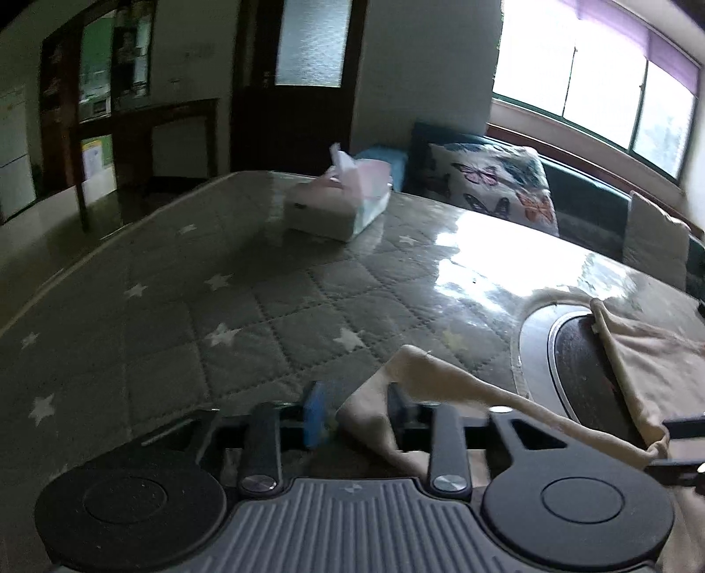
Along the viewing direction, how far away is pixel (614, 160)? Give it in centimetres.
179.3 centimetres
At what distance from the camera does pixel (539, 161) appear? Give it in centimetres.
137.4 centimetres
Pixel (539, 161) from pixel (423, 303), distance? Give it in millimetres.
1597 millimetres
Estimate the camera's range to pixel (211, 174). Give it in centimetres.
208.7 centimetres
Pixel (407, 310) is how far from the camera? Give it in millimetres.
267 millimetres
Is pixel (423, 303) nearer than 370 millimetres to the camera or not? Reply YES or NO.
YES
